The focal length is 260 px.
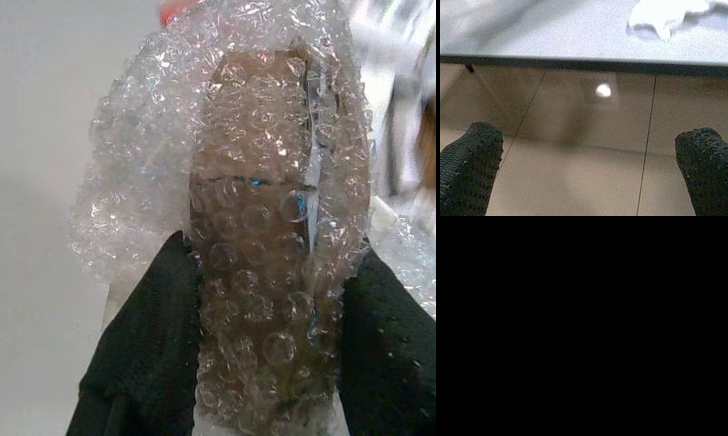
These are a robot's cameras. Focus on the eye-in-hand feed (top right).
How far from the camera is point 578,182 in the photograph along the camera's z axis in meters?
0.85

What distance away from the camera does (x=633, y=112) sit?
95.2cm

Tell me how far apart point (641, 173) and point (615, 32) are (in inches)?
25.83

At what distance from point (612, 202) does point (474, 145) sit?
0.78m

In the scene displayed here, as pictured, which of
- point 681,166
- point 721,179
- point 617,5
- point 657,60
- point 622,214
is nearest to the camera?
point 721,179

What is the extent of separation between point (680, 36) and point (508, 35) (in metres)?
0.18

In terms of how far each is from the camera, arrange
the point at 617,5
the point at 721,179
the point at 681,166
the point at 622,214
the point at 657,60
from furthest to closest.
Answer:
the point at 622,214 > the point at 617,5 > the point at 657,60 > the point at 681,166 > the point at 721,179

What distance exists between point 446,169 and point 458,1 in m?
0.40

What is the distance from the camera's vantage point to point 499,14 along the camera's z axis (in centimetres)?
32.7

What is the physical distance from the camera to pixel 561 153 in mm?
928

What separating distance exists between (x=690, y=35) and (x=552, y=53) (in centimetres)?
12.3

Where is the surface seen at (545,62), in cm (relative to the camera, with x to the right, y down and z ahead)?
(-3.7, -4.4, 25.1)

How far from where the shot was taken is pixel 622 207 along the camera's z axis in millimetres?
776

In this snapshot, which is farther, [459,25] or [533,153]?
[533,153]

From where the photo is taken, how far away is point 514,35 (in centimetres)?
28.6

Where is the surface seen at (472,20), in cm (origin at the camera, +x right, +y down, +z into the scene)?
(-14.7, -11.6, 33.8)

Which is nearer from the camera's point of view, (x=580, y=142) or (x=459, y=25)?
(x=459, y=25)

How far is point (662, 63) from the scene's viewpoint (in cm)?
20.9

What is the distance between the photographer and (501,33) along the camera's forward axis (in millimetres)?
297

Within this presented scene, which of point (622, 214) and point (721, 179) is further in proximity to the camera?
point (622, 214)

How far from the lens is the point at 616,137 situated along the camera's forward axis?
912mm

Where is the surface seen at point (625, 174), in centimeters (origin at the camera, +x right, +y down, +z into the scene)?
(13.2, 21.5, 83.1)

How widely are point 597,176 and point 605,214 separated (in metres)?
0.12
